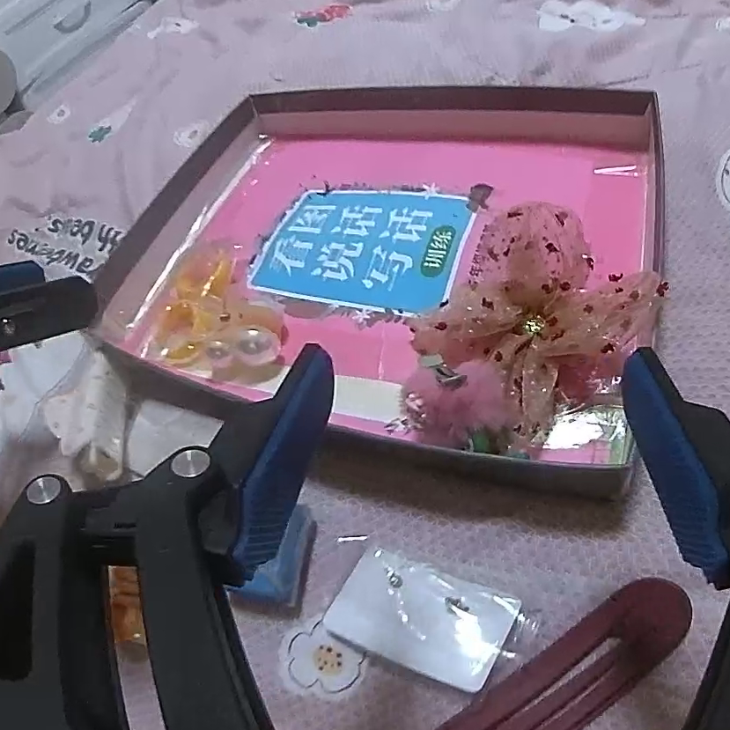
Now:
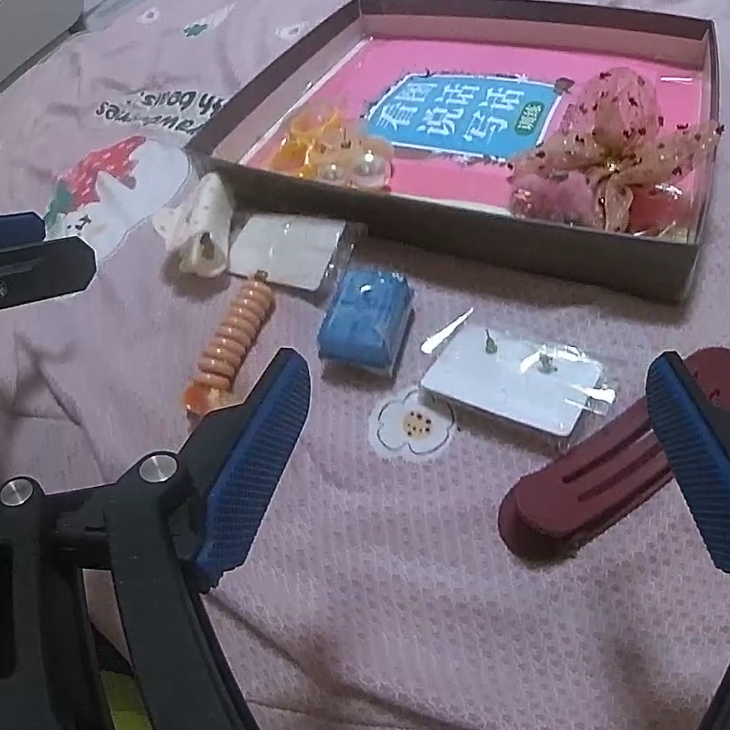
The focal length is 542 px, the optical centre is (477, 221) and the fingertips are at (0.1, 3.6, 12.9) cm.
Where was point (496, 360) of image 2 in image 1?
[402, 598]
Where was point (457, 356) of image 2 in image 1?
[360, 590]
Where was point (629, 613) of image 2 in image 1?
out of view
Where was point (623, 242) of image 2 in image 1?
[539, 468]
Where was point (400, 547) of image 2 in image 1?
out of view
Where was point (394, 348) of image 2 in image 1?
[292, 584]
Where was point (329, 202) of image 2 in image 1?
[211, 401]
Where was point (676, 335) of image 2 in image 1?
[611, 550]
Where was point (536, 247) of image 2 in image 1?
[437, 463]
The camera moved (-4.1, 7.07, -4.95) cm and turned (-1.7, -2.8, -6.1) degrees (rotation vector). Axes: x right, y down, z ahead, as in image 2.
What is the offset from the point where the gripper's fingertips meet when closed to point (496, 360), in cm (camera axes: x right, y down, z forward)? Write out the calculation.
In image 1: (402, 598)
Lens distortion: too large to triangulate
Depth by eye: about 21.2 cm
Right of the camera: about 0.8 cm
Down from the camera: about 5.6 cm
Offset = (right, down, depth) - fingertips = (0.8, 5.6, 21.2) - (0.1, 3.6, 12.9) = (0.7, 2.0, 8.3) cm
Is that point where the fingertips would close? no
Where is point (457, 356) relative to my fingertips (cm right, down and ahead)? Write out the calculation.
In image 1: (360, 590)
Lens distortion: too large to triangulate
Depth by eye: about 21.8 cm
Right of the camera: about -0.8 cm
Down from the camera: about 5.6 cm
Offset = (right, down, depth) - fingertips = (-0.8, 5.6, 21.8) - (0.1, 3.6, 12.9) = (-0.9, 2.0, 8.9) cm
Is that point where the fingertips would close? no
